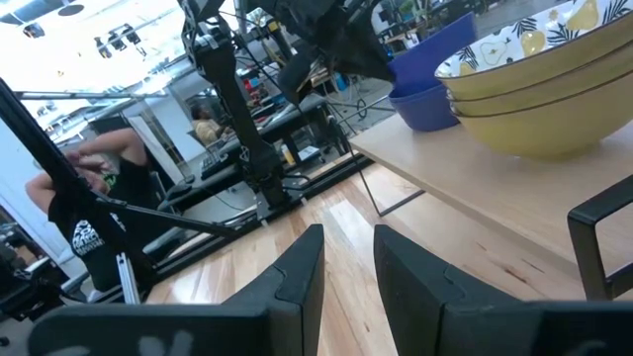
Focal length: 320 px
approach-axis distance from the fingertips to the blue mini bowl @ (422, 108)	25.7 centimetres
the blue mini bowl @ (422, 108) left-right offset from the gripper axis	right by 10.3 centimetres
